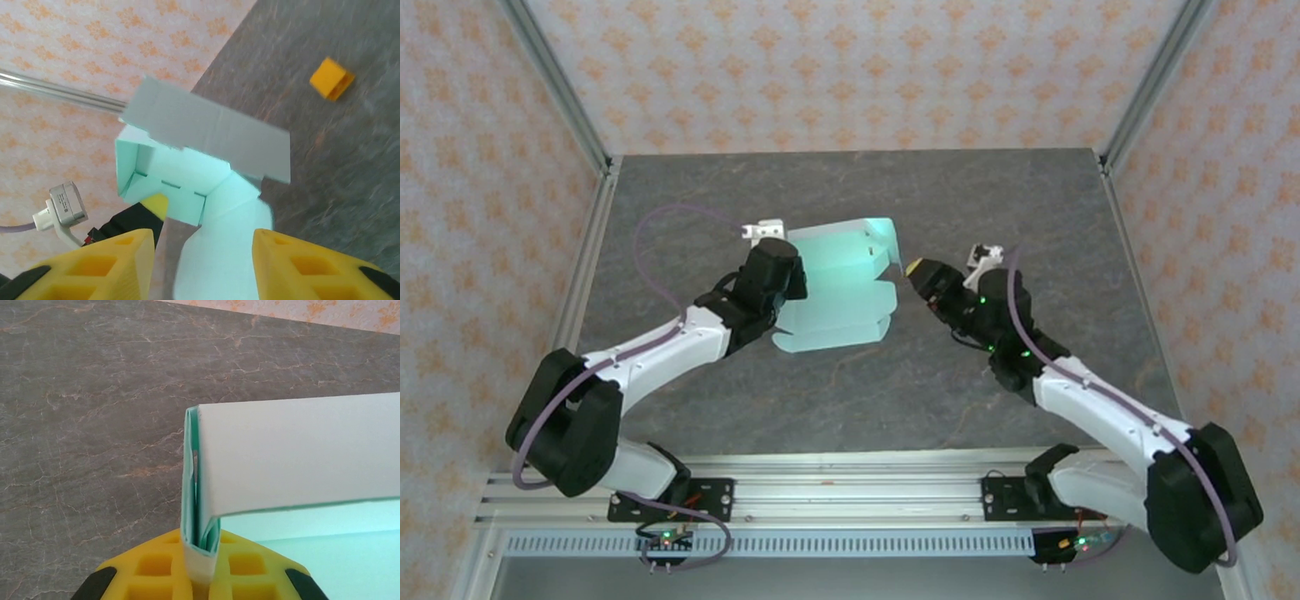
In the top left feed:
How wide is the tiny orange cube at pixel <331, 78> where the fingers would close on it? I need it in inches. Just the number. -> 1.6
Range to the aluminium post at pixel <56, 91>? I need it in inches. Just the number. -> 30.3
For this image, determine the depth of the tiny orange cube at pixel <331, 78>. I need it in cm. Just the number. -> 26.6
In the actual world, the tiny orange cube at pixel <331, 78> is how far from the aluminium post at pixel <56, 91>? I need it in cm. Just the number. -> 79.5
